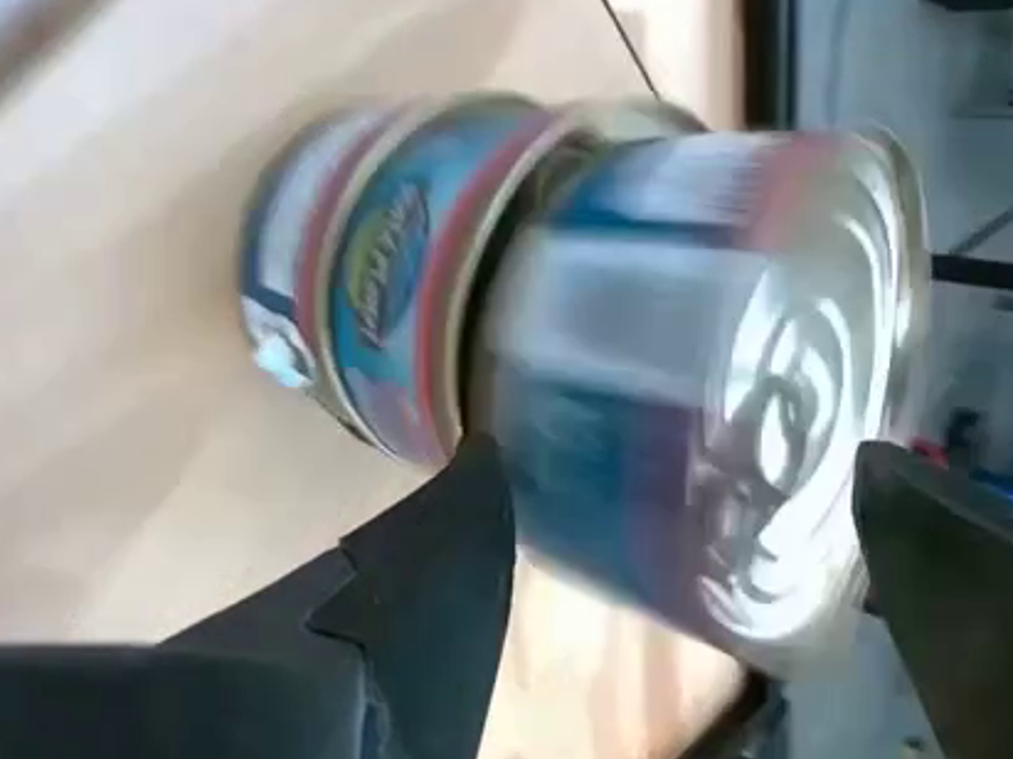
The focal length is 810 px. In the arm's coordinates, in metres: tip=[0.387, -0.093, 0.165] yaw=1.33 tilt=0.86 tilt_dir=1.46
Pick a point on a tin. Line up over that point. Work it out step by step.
Tin: pixel (708, 304)
Going straight down, the gripper lands at: (703, 479)
Gap right in the picture ≈ 0.001 m
Gap up in the picture ≈ 0.024 m
Picture right, in the arm's axes = (cos(yaw), sin(yaw)) = (cos(1.33), sin(1.33)) = (0.238, 0.971)
Picture up, in the arm's axes = (-sin(yaw), cos(yaw)) = (-0.971, 0.238)
Move = gap right × picture right + gap up × picture up = 0.001 × (0.238, 0.971) + 0.024 × (-0.971, 0.238) = (-0.023, 0.007) m
Goal = tip + move = (0.387, -0.093) + (-0.023, 0.007) = (0.364, -0.086) m
Length of the move = √((-0.023)² + 0.007²) = 0.024 m
Lined up before moving (within 0.02 m)? 0.024 ≥ 0.02, so no
